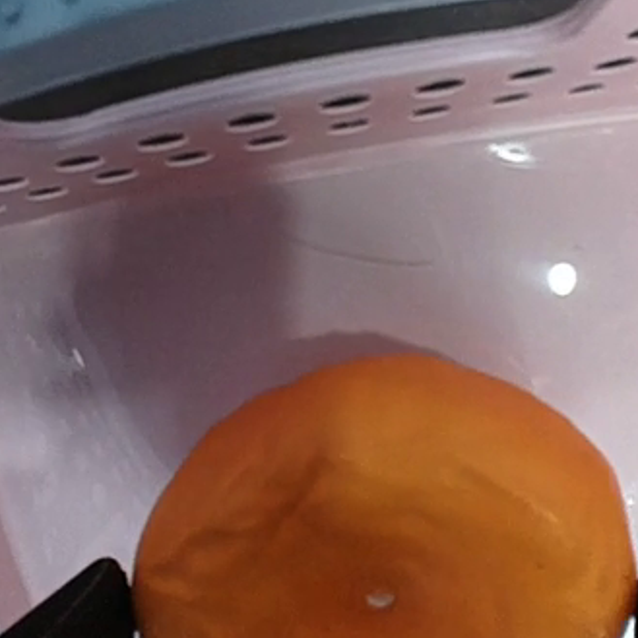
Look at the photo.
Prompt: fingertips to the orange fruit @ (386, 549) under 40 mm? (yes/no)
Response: yes

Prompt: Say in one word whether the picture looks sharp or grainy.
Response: Grainy

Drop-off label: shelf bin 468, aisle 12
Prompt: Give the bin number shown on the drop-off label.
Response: Bin 468

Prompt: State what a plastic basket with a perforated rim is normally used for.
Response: Holding or storing items

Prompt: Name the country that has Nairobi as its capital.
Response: Nairobi is the capital of Kenya.

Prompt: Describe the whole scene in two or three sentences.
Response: A rounded orange object with a wrinkled, dented surface sits in the foreground, with dark gripper parts at the edges of the view. Behind it is a pale pinkish, shiny plastic surface with bright reflections and a soft shadow. A pink rim with rows of small oval holes runs across the upper part, with something blue-grey beyond it.

